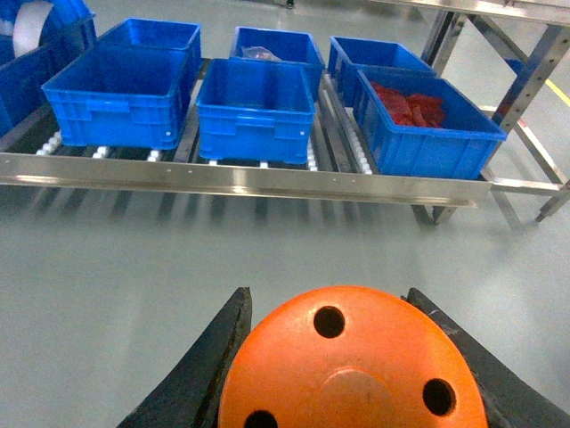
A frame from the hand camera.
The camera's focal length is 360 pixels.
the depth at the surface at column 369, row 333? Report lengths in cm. 6.6 cm.
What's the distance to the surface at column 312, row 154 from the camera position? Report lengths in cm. 114.7 cm.
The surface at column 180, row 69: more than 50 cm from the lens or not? Yes.
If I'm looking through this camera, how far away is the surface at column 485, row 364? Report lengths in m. 0.073 m.
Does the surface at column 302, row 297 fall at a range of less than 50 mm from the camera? No.
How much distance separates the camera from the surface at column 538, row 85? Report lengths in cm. 115.1 cm.
